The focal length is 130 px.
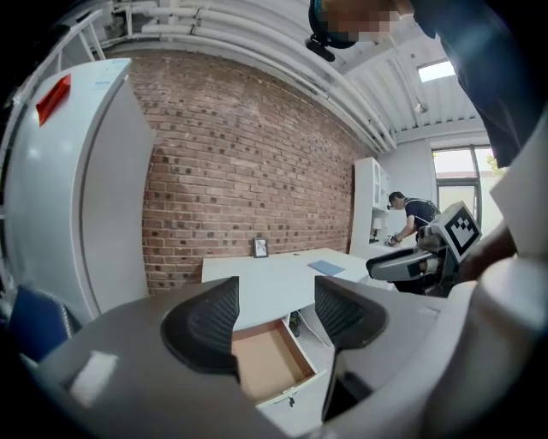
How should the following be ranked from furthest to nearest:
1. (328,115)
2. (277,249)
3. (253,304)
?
(328,115), (277,249), (253,304)

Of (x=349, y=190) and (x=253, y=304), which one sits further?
(x=349, y=190)

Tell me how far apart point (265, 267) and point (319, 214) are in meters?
0.810

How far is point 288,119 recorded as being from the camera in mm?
1044

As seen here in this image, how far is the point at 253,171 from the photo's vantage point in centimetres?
91.3

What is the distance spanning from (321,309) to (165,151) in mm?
1009

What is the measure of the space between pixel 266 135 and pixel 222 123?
357 mm

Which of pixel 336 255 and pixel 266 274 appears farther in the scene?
pixel 336 255

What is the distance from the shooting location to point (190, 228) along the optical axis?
724 mm

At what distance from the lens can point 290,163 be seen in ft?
3.530

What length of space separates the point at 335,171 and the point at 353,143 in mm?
780

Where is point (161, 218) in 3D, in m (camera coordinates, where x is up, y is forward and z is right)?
(-0.010, 0.629, -0.695)

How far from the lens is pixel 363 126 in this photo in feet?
4.989

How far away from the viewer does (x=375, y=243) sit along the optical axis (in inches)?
61.71

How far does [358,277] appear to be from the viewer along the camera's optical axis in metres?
0.641

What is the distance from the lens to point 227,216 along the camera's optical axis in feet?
2.757

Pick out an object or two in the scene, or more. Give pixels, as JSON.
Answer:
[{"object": "drawer", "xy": [267, 361]}]

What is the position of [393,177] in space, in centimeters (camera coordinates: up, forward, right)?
(76.2, 193.2, 225.0)
